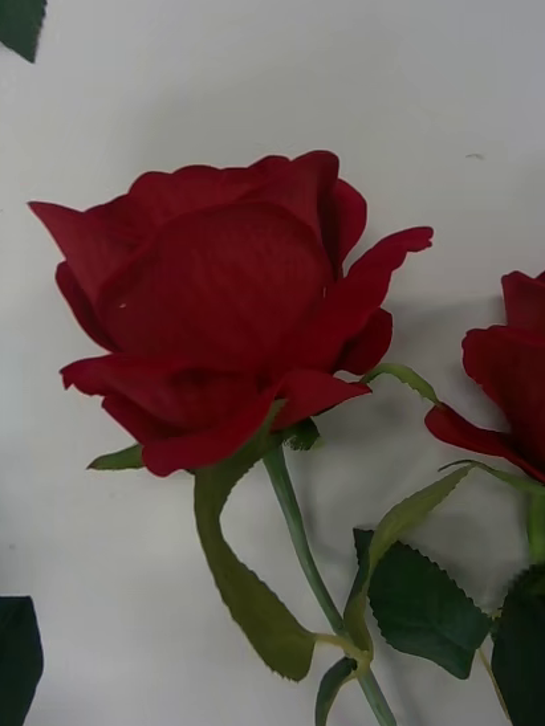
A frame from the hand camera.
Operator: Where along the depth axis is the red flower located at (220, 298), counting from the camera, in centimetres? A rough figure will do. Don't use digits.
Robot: ten centimetres
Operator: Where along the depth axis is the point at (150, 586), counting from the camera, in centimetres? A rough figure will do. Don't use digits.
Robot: eighteen centimetres
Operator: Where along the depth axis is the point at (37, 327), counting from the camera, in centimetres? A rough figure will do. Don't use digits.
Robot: sixteen centimetres
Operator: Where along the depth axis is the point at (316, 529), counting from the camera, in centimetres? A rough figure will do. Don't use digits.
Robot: eighteen centimetres
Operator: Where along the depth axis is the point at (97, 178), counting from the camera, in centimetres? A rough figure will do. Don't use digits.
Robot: sixteen centimetres
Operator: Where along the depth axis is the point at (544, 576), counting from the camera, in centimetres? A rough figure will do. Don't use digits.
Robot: eighteen centimetres
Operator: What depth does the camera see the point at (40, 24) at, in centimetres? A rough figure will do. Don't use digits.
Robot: fifteen centimetres
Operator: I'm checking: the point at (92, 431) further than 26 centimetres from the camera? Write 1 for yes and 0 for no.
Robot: 0
